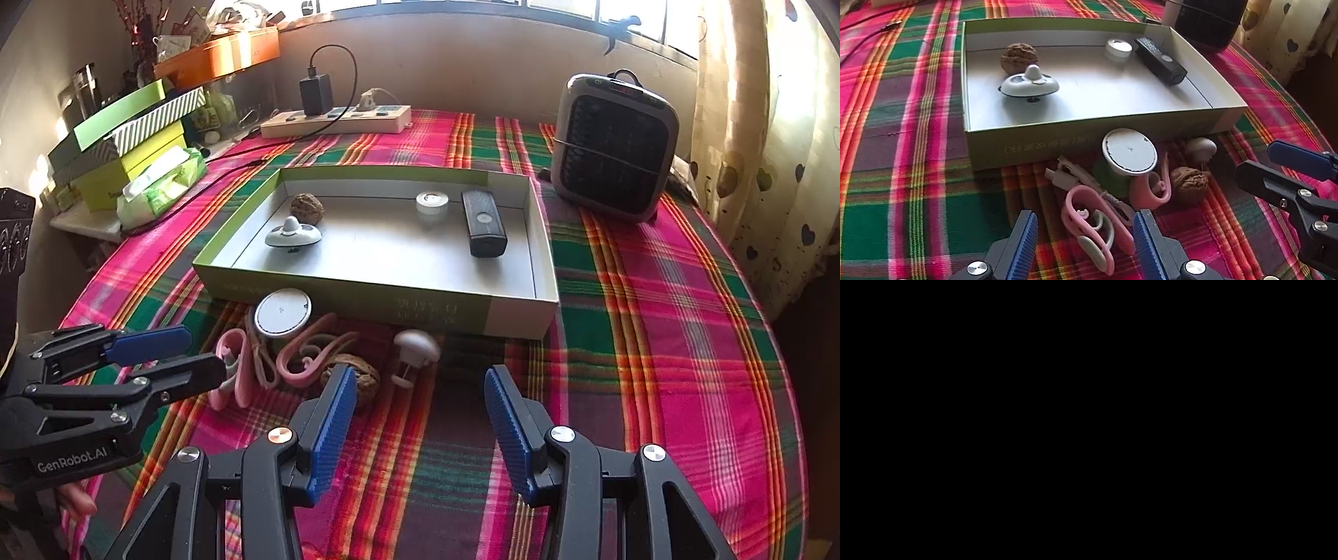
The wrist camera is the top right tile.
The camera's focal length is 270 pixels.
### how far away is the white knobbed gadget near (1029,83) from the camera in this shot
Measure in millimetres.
Around 184 millimetres.

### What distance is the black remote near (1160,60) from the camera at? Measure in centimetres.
Roughly 26 centimetres from the viewpoint.

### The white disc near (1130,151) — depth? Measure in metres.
Looks like 0.15 metres.

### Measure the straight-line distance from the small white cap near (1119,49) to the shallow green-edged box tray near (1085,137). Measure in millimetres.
approx 137 millimetres

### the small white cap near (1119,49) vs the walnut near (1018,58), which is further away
The small white cap is the more distant one.

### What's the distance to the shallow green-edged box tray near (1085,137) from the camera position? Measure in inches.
The shallow green-edged box tray near (1085,137) sits about 6 inches away.

